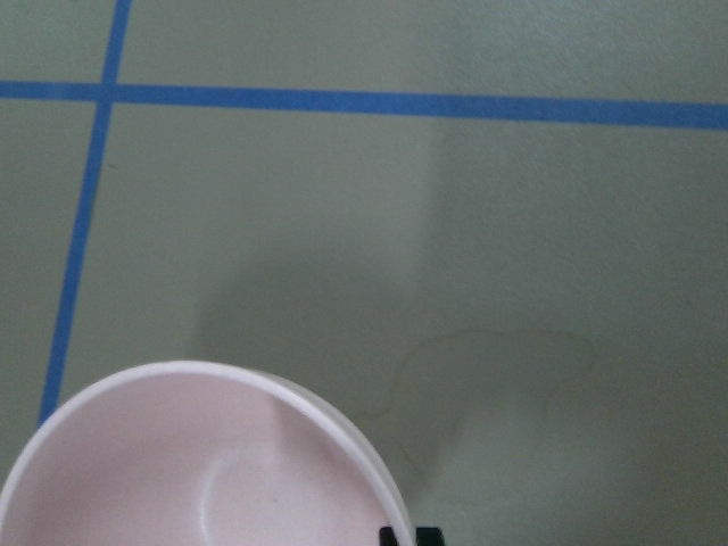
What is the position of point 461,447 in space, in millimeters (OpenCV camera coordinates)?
(40, 72, 215)

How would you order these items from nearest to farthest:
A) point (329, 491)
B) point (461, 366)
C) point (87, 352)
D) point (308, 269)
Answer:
point (329, 491) → point (461, 366) → point (308, 269) → point (87, 352)

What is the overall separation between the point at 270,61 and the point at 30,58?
0.486 ft

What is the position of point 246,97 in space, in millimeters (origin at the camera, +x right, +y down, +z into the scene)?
(-57, -85, 256)

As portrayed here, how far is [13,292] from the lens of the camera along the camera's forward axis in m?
0.280

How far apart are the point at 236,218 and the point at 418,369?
0.111 metres

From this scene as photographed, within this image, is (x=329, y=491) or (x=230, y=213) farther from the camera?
(x=230, y=213)

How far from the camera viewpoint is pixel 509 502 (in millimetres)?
209

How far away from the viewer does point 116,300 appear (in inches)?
10.37

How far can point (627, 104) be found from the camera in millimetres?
212

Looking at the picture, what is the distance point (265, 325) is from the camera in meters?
0.242

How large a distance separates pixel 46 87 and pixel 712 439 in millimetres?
358

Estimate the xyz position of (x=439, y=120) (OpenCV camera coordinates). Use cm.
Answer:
(3.3, -6.6, 23.1)

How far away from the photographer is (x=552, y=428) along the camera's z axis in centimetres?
20.7

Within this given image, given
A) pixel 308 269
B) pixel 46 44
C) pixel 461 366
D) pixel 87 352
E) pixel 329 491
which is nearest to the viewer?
pixel 329 491

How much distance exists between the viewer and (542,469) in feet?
0.678

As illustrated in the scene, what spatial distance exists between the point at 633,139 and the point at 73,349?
278 millimetres

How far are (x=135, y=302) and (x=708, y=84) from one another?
10.61 inches

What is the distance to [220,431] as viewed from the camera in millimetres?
193

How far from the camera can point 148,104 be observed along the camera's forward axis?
27.0cm

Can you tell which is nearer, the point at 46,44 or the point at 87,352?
the point at 87,352

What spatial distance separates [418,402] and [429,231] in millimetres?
73
